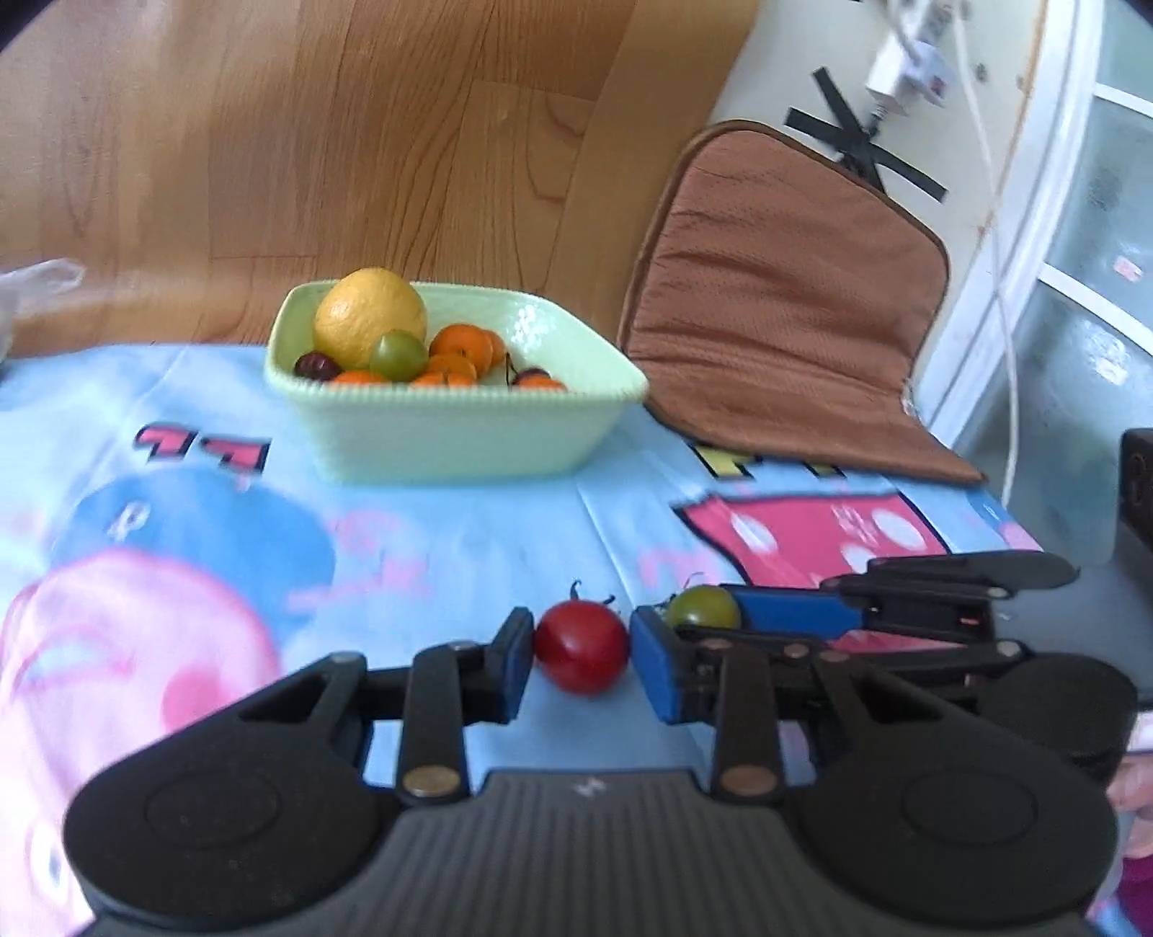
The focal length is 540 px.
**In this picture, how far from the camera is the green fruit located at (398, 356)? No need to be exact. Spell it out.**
twenty-three centimetres

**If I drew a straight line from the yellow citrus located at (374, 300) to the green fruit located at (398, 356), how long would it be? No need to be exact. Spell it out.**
four centimetres

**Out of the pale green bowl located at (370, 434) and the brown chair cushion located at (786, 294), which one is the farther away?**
the brown chair cushion

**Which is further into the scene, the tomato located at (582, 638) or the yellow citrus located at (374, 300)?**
the yellow citrus

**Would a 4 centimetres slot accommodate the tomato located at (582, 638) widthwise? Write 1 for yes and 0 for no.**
1

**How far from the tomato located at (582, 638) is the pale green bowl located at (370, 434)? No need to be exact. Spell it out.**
eleven centimetres

